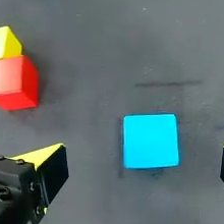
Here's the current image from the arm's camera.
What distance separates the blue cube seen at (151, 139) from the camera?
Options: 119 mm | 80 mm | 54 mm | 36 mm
119 mm
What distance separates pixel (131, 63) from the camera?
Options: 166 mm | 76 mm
166 mm
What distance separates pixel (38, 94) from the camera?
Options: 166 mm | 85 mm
166 mm
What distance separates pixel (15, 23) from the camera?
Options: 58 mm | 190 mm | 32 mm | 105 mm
190 mm
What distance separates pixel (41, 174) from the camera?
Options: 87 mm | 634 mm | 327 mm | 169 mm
87 mm
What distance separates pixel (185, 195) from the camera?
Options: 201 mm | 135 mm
135 mm
